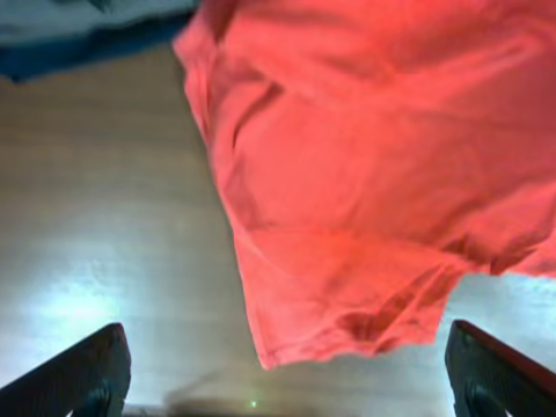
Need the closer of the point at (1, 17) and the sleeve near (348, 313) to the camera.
point at (1, 17)
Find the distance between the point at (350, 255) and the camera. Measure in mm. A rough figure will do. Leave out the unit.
350
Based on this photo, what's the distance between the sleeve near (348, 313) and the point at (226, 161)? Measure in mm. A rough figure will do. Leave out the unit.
187
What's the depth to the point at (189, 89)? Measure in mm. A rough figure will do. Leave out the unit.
308
